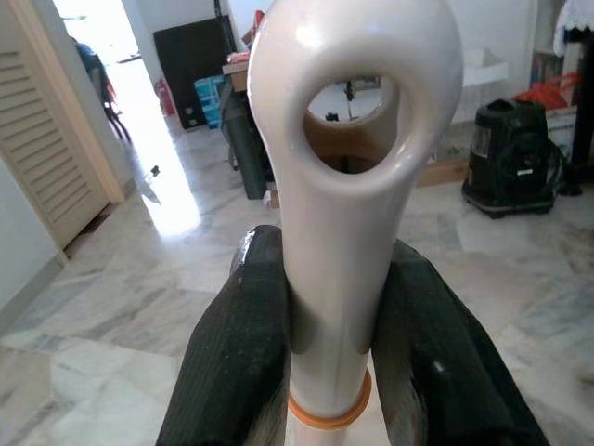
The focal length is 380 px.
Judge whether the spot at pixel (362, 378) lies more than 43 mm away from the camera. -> yep
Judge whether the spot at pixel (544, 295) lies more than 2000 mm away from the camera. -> nope
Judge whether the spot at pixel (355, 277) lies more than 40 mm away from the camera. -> yep
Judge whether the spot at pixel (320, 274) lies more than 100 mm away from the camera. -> nope
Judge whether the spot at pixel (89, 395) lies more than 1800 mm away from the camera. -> nope
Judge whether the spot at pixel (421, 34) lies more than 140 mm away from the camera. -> nope
